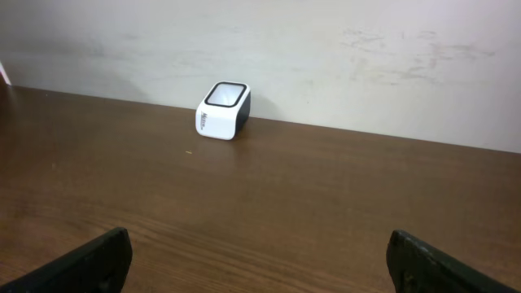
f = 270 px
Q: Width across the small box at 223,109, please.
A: 11.1 centimetres
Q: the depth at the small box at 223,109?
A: 53.4 centimetres
